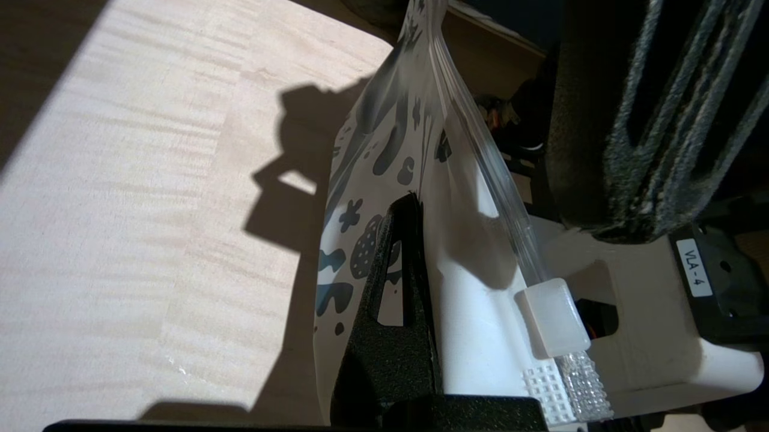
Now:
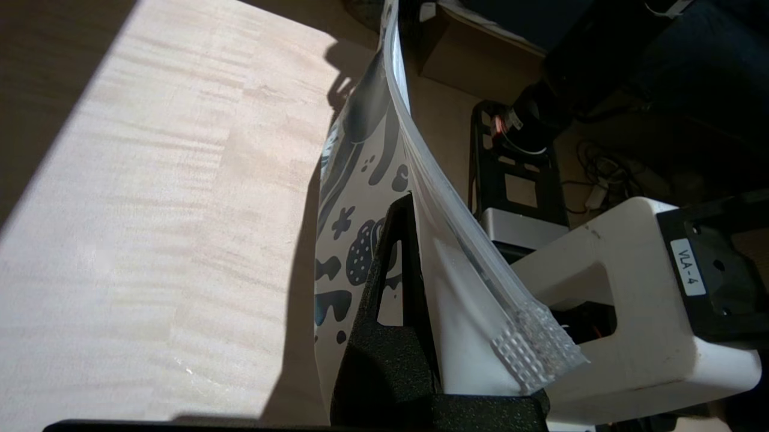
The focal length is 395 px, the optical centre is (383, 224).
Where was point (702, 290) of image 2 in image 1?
[708, 291]
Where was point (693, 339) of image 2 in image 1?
[699, 341]
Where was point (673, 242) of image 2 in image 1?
[679, 242]
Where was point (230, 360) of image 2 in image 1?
[226, 359]
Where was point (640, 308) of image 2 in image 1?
[643, 308]
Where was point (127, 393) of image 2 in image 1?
[115, 395]
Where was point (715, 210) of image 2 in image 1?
[722, 211]
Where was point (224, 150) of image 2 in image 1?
[220, 136]
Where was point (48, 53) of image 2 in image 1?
[26, 23]
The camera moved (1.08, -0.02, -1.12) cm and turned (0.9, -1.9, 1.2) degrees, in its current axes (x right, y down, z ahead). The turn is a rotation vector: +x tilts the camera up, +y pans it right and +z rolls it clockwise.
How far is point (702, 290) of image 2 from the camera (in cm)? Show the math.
Match in image 1: (708, 291)
Lens distortion: small
Without the rotation = (708, 291) rotated by (-0.9, 1.9, -1.2) degrees = (733, 292)
Parallax in x = 733 - 702 = 31 px
Pixels from centre = 733 - 383 = 350 px
Depth = (focal length · move right - pixels from centre · move ahead) / parallax = (395 · 1.08 - 350 · (-1.12)) / 31 = (426.6 - (-392)) / 31 = 818.6 / 31 = 26.4 cm
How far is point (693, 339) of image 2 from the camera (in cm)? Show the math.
Match in image 1: (699, 341)
Lens distortion: small
Without the rotation = (699, 341) rotated by (-0.9, 1.9, -1.2) degrees = (725, 344)
Parallax in x = 725 - 693 = 32 px
Pixels from centre = 725 - 383 = 342 px
Depth = (focal length · move right - pixels from centre · move ahead) / parallax = (395 · 1.08 - 342 · (-1.12)) / 32 = (426.6 - (-383.04)) / 32 = 809.64 / 32 = 25.3 cm
